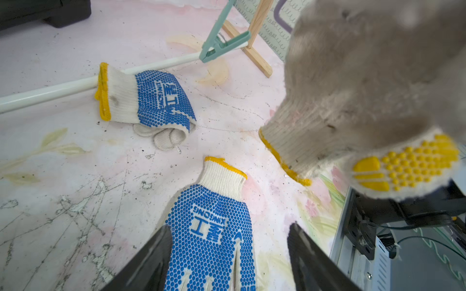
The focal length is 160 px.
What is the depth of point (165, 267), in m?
0.086
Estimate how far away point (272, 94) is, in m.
0.447
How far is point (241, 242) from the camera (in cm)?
21.7
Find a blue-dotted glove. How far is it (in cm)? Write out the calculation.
Location: (207, 220)
Edge pixels: (166, 223), (251, 223)
Size in the image = 251 - 166 = 85 px
True size: about 11.5 cm
Depth = focal length * true size / size in the image = 160 * 11.5 / 85 = 21.6 cm
